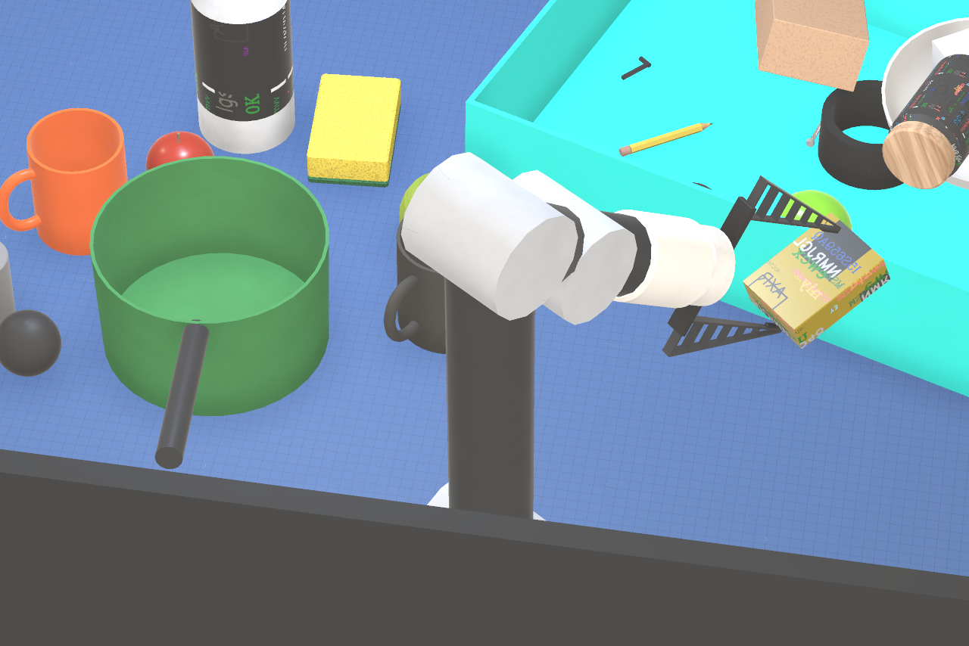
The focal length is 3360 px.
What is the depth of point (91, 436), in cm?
280.9
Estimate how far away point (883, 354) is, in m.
2.867
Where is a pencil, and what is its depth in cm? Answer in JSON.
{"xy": [663, 138], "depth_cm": 305.4}
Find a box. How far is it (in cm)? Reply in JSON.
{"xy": [812, 40], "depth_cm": 300.7}
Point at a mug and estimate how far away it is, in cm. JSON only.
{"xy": [69, 176], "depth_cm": 288.9}
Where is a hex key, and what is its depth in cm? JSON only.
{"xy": [637, 69], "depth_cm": 312.4}
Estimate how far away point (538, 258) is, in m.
2.242
